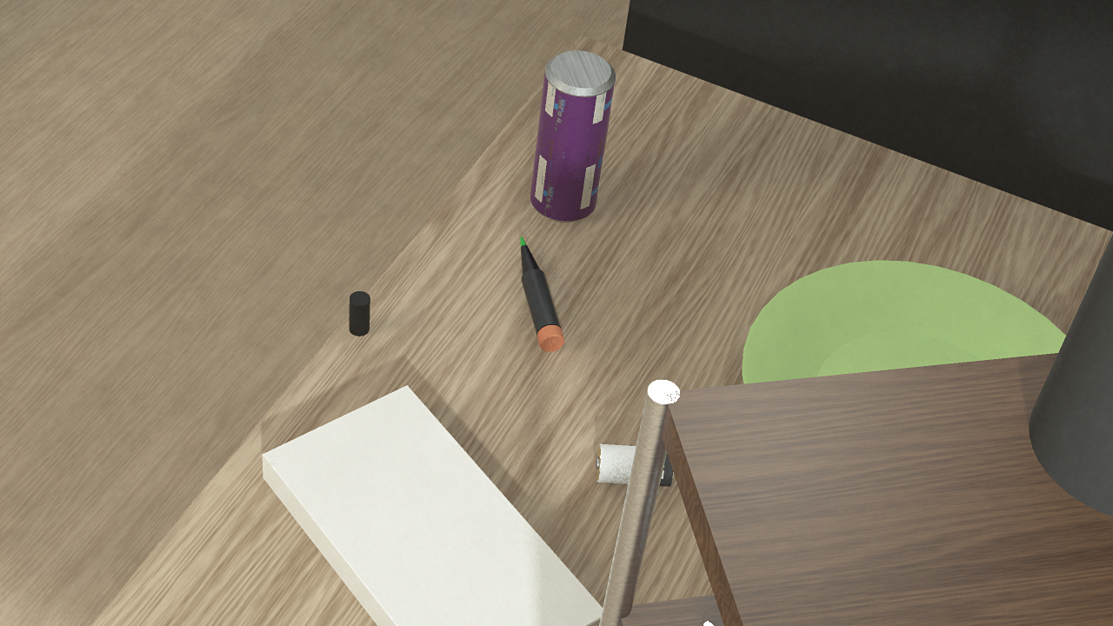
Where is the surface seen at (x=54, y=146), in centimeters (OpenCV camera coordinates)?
(-66.8, -22.2, 225.7)

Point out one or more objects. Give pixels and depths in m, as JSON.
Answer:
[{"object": "cap", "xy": [359, 313], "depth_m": 1.212}]

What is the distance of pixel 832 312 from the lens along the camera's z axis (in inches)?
50.29

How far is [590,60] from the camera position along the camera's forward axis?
126.5cm

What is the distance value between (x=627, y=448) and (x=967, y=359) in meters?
0.29

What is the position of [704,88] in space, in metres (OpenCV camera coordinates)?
(0.129, -0.195, 1.474)

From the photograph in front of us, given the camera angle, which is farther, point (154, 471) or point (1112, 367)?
point (154, 471)

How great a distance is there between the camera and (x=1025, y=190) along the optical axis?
1.59 meters

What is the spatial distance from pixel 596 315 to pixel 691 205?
6.02 inches

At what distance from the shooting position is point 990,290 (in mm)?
1294

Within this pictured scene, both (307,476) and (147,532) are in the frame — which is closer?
(307,476)

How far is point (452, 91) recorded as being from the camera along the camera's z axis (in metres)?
2.42

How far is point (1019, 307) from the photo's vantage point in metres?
1.28

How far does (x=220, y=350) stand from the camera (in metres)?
2.03

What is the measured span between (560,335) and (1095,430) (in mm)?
662

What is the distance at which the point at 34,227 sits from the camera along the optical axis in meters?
2.15

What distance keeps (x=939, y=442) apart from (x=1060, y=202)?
101.9 centimetres

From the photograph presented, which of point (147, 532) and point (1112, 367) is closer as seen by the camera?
point (1112, 367)
